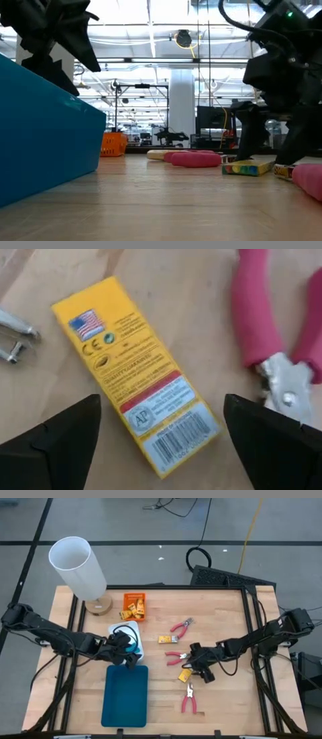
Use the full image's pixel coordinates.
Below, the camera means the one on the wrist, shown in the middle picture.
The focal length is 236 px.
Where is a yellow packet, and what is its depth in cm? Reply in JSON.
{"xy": [138, 379], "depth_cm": 11.0}
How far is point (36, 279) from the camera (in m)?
0.134
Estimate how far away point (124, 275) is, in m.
0.140
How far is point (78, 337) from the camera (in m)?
0.114
